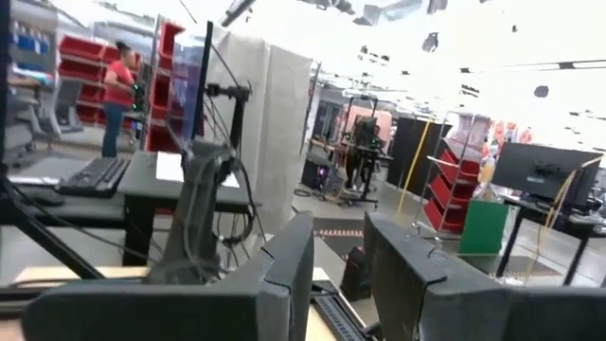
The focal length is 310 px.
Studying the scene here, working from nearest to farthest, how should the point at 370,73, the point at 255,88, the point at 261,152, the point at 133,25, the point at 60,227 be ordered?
the point at 60,227, the point at 255,88, the point at 261,152, the point at 133,25, the point at 370,73

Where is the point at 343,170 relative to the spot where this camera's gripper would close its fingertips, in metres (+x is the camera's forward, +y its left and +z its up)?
(5.520, -0.643, 0.044)

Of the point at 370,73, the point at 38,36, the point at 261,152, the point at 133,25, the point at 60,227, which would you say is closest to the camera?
the point at 60,227

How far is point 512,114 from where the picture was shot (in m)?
4.234

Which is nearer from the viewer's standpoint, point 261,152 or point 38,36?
point 261,152

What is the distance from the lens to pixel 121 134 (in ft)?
12.984

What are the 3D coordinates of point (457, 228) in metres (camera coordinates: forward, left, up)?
(4.151, -2.045, -0.767)

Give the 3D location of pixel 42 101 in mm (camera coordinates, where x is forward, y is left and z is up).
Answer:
(3303, 2896, 769)

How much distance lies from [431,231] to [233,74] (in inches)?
132.16

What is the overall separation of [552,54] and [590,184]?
1917 mm

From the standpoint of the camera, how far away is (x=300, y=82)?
2465 millimetres

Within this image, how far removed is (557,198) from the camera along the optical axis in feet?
8.036

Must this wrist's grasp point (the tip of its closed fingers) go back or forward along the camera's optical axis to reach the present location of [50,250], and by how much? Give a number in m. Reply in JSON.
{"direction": "forward", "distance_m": 0.437}

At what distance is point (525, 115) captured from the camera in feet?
13.517

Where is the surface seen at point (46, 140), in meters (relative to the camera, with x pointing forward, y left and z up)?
(3.425, 2.950, 0.358)

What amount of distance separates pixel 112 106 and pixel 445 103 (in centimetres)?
487.1

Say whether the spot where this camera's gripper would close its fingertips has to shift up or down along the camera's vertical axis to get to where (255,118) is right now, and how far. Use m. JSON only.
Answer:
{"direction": "up", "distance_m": 0.423}

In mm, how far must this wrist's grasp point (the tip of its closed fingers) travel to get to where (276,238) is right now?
33

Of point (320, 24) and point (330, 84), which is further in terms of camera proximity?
point (330, 84)

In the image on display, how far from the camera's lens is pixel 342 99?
18.550ft

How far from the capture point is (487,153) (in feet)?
12.845

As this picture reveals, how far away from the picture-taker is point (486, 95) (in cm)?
454.1

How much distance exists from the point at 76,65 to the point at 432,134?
5.087 m

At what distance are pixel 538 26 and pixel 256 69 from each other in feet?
11.444

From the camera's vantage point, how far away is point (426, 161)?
4700mm

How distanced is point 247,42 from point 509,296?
2416 millimetres

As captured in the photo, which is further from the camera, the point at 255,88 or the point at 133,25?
the point at 133,25
